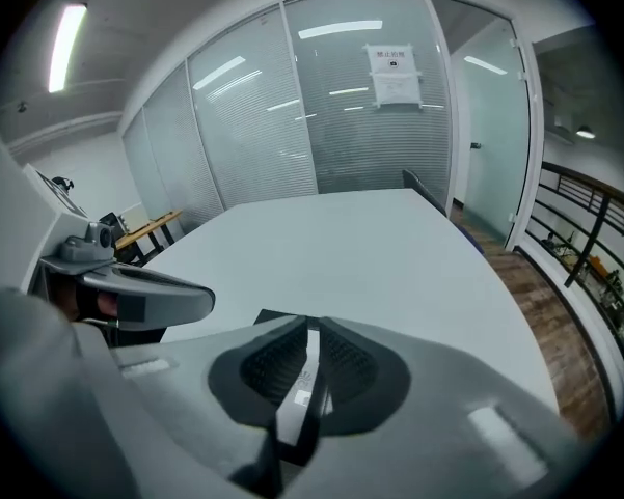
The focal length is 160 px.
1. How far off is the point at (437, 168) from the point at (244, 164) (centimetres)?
Best guess: 163.5cm.
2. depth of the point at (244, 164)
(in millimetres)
Approximately 1257mm.
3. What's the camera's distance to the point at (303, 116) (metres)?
0.941m from the camera.
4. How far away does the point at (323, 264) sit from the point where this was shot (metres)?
Its depth is about 0.308m.
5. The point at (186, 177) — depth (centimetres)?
Its depth is about 147.1cm.
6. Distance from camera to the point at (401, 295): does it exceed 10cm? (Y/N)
Y
